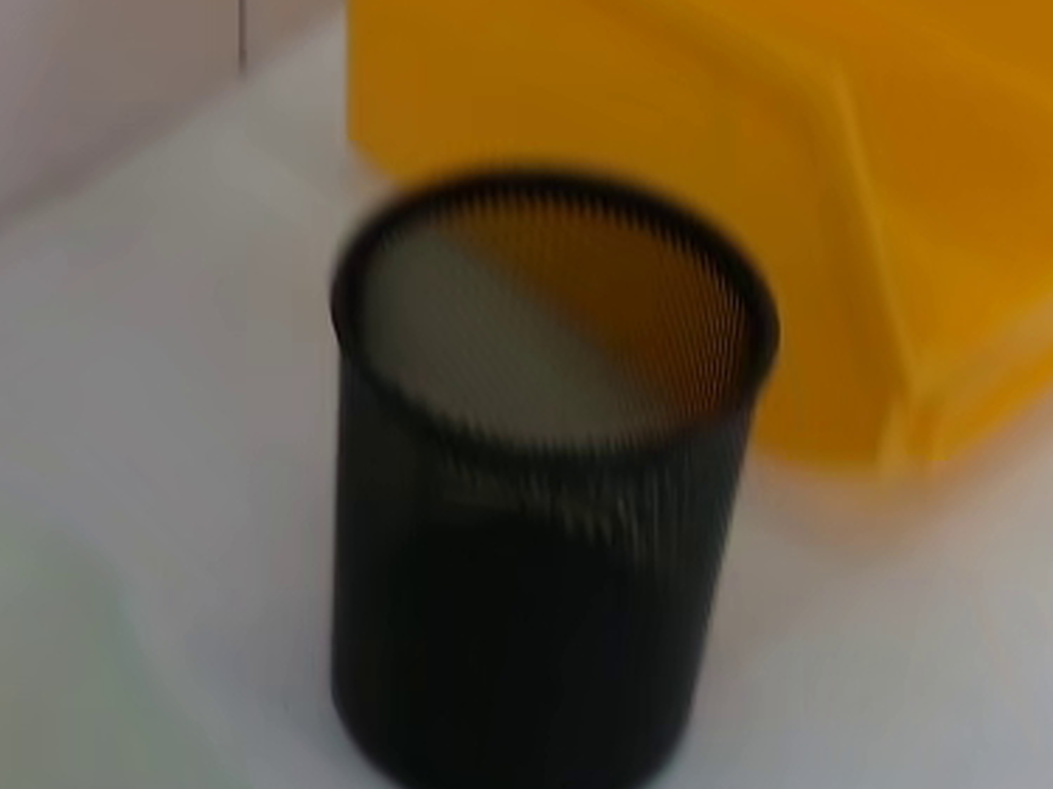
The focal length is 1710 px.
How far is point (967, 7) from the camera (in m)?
0.470
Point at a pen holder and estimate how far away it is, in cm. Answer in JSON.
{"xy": [546, 495], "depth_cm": 29.4}
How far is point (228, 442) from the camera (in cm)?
41.9
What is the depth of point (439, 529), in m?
0.308
